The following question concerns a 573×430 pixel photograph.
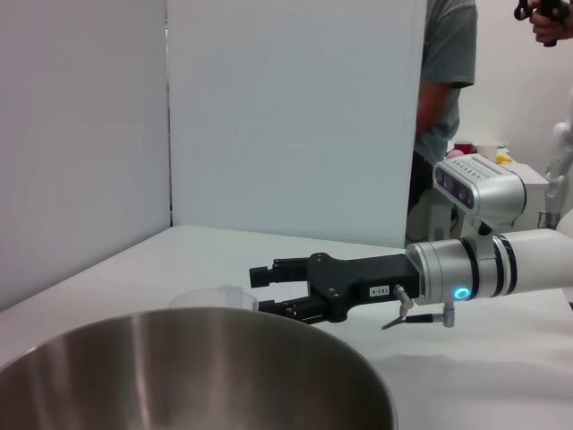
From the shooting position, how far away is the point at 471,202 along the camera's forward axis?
420 mm

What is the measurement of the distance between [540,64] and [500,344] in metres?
1.888

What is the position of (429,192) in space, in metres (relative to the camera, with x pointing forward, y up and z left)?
(1.772, 0.082, -0.482)

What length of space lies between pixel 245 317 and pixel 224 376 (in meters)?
0.041

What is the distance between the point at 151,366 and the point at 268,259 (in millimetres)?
421

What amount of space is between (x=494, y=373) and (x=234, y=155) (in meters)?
0.533

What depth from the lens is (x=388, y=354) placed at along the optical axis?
0.514 m

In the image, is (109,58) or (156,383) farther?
(109,58)

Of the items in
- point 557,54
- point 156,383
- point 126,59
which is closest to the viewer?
point 156,383

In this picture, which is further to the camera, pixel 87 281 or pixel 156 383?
pixel 87 281

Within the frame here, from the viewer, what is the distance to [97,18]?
0.699 meters

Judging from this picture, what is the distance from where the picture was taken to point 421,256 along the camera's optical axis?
465 mm

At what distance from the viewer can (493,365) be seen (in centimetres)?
49.8

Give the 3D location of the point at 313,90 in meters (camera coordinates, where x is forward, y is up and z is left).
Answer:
(0.826, 0.193, -0.050)

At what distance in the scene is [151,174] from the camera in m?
0.858

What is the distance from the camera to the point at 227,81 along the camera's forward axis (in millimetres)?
856

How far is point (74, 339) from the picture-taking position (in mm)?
339

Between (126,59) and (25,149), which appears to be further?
(126,59)

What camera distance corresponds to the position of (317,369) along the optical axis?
1.129 ft

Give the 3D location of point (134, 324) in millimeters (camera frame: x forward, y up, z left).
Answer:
(363, -71, 97)

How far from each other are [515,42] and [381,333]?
192.3 cm

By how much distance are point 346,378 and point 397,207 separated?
544 mm

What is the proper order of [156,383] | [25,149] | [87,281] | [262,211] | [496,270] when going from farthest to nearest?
[262,211]
[87,281]
[25,149]
[496,270]
[156,383]
